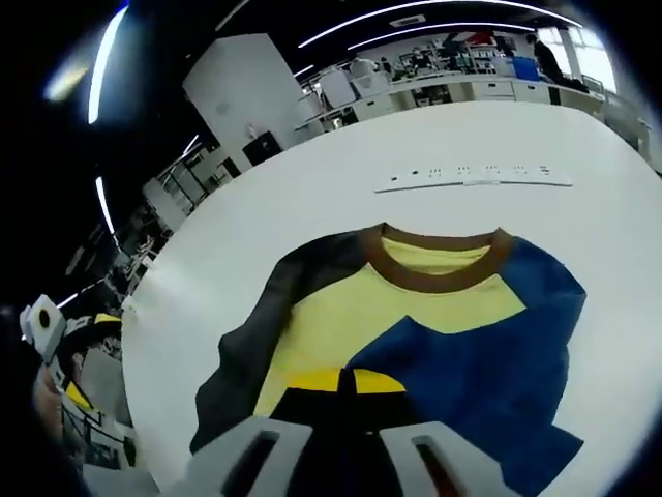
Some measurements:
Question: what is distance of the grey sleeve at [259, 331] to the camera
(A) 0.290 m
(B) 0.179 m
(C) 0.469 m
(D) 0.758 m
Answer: B

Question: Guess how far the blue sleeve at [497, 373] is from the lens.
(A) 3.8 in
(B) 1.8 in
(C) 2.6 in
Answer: A

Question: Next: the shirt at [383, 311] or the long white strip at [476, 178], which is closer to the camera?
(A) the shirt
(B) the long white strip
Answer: A

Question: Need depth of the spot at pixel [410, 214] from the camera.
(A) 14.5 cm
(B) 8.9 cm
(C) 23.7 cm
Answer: C

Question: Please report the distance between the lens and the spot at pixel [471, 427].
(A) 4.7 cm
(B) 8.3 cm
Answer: B

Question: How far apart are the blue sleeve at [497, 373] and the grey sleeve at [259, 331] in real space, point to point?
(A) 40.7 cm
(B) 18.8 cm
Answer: B

